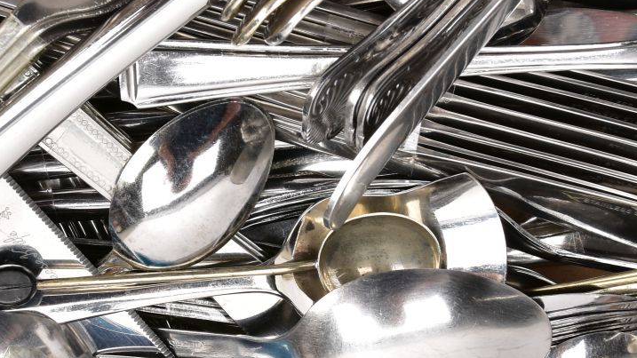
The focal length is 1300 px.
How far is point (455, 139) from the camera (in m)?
0.351
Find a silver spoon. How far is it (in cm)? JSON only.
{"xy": [216, 281], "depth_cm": 33.9}
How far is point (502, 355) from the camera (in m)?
0.324
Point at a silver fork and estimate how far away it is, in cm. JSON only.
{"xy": [48, 5], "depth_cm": 31.8}
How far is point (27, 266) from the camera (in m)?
0.346
